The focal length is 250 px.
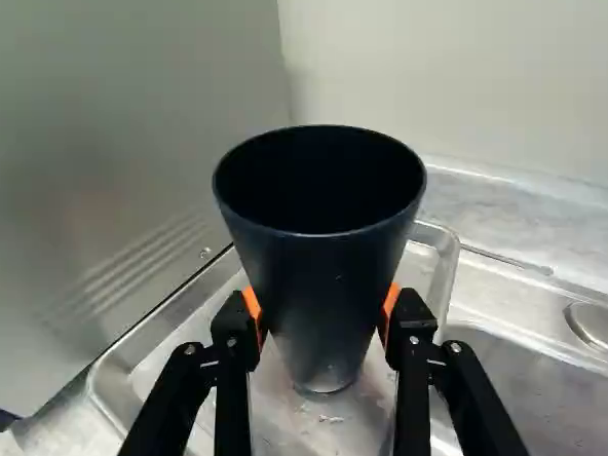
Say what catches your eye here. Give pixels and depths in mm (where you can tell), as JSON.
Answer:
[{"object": "metal tray", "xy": [302, 430], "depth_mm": 185}, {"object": "dark cup", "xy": [327, 288]}]

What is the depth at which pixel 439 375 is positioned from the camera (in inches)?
4.23

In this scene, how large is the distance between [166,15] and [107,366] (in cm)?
26.5

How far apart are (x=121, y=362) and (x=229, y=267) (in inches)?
4.86

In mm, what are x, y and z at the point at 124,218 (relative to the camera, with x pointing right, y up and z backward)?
(-132, 7, -190)

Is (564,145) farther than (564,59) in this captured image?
Yes

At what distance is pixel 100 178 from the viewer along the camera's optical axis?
0.171m

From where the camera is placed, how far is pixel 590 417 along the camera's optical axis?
0.575 feet

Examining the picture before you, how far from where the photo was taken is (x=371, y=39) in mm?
279

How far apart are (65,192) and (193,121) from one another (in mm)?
102

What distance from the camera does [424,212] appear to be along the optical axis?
0.324m

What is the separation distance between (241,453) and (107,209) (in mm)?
176

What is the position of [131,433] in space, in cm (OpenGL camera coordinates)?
(-6.1, -7.3, -8.7)

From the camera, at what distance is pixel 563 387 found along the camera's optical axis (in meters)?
0.186

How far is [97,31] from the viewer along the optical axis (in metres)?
0.147

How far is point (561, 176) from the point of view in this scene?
247mm

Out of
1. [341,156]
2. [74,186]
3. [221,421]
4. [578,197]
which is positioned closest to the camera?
[221,421]

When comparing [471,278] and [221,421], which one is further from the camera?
[471,278]
